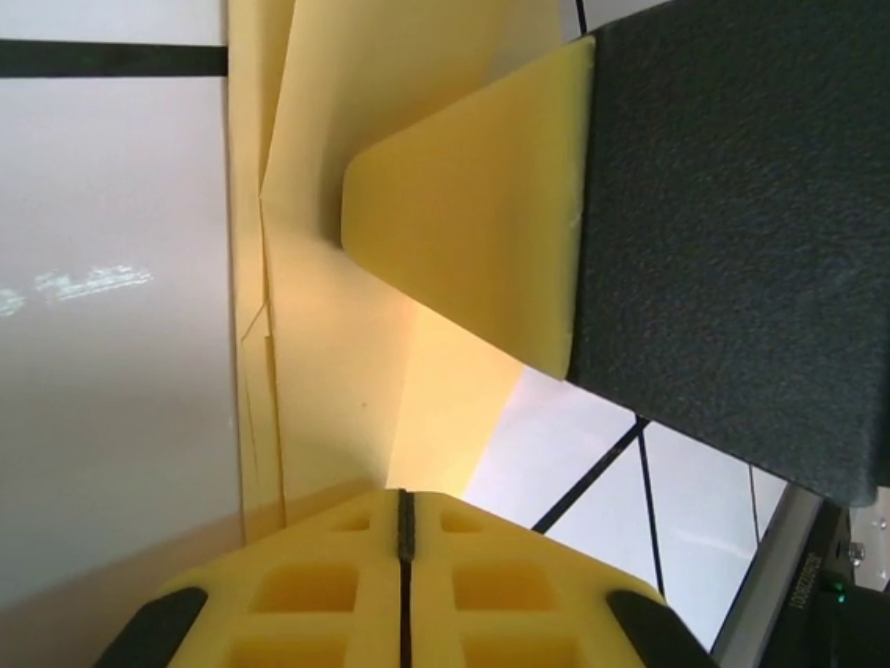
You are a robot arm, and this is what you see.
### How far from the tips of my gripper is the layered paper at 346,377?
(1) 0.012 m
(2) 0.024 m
(2) 0.024 m

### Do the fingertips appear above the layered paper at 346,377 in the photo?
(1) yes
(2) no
(2) no

